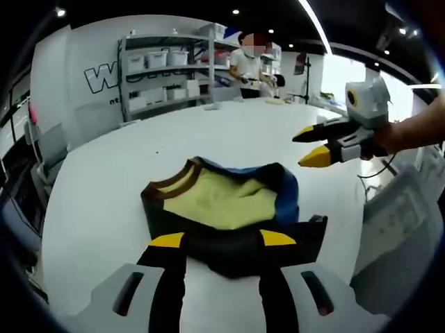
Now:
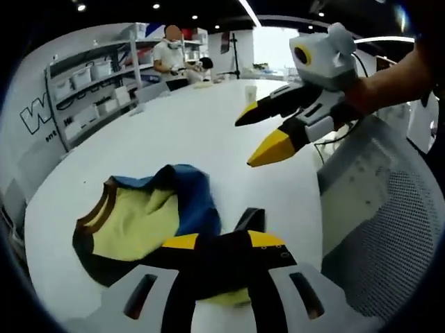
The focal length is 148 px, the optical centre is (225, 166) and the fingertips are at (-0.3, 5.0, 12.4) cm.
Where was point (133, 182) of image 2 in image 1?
[226, 168]
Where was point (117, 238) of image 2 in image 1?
[202, 209]
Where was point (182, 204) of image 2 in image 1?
[279, 196]
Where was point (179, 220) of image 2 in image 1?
[275, 209]
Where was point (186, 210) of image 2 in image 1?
[279, 203]
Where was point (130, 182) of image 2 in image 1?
[219, 166]
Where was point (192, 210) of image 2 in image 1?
[284, 204]
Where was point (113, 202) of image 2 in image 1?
[195, 178]
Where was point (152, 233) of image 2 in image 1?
[246, 212]
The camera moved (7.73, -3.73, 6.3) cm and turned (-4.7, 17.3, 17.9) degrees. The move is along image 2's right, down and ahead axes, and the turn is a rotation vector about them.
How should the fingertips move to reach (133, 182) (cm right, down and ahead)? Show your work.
In image 1: (226, 168)
Lens distortion: too large to triangulate
Depth by eye ≈ 23.9 cm
Right of the camera ≈ -17.2 cm
Down from the camera ≈ 3.1 cm
Offset = (right, down, depth) − fingertips = (-17.2, 3.1, 23.9) − (-0.3, 5.0, 12.4) = (-16.9, -1.9, 11.5) cm
Would closing now pinch that exact spot? no
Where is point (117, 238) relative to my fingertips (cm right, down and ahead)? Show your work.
In image 1: (202, 209)
Lens distortion: too large to triangulate
Depth by eye ≈ 14.7 cm
Right of the camera ≈ -15.0 cm
Down from the camera ≈ 10.2 cm
Offset = (right, down, depth) − fingertips = (-15.0, 10.2, 14.7) − (-0.3, 5.0, 12.4) = (-14.7, 5.2, 2.3) cm
Would closing now pinch that exact spot? no
